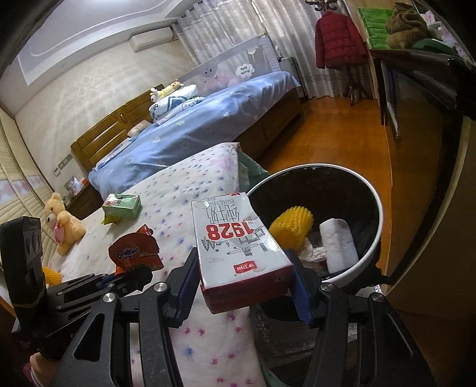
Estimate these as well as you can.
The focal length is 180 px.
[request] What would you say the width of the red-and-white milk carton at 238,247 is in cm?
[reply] 4.5cm
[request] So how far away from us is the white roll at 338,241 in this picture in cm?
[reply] 22.6cm
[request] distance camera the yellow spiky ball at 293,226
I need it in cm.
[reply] 24.7cm
